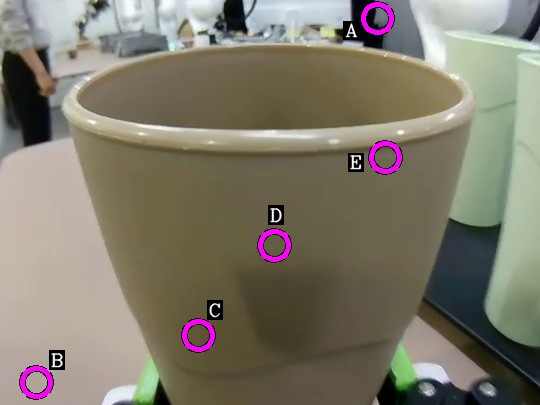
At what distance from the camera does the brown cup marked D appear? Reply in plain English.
The image puts the brown cup marked D at a depth of 6 centimeters.
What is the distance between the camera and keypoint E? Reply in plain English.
The z-distance from the camera to keypoint E is 5 centimeters.
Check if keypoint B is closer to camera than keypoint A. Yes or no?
Yes.
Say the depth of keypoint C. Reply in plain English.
The estimated depth of keypoint C from the camera is 7 centimeters.
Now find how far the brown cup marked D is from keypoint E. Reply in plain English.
As the crow flies, keypoint E to the brown cup marked D is 2 centimeters.
